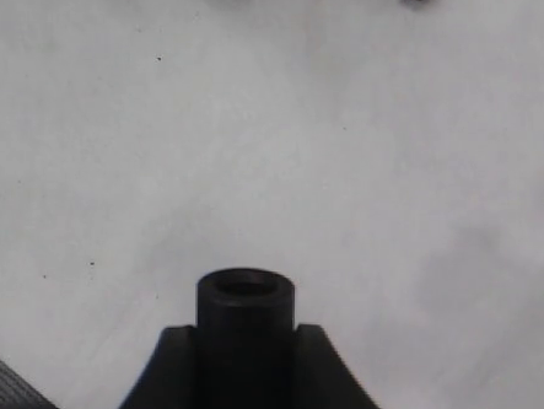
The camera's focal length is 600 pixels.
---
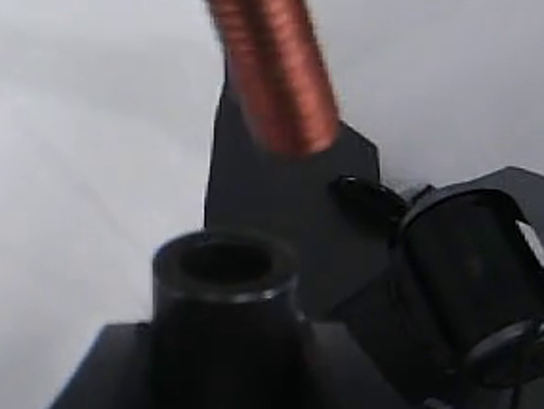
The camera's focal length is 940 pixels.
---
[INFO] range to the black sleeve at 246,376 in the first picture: 0.103 m.
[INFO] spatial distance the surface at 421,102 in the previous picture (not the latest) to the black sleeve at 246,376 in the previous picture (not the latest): 0.216 m.
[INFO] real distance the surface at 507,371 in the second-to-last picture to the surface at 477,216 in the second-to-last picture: 0.069 m.
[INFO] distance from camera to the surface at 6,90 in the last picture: 0.530 m.
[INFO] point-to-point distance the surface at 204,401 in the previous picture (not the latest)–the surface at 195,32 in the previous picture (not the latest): 0.240 m.
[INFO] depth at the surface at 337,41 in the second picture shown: 0.755 m.
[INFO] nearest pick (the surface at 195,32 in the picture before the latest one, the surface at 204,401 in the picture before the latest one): The surface at 204,401 in the picture before the latest one.
